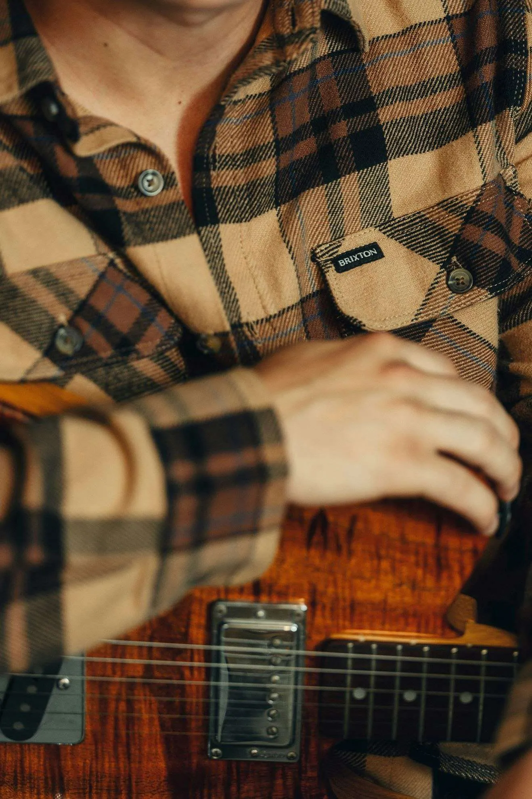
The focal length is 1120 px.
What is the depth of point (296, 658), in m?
0.640
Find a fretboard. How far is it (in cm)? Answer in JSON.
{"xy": [415, 691], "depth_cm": 64.2}
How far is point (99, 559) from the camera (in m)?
0.539
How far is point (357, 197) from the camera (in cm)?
70.9
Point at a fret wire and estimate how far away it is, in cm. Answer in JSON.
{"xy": [396, 691], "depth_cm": 64.2}
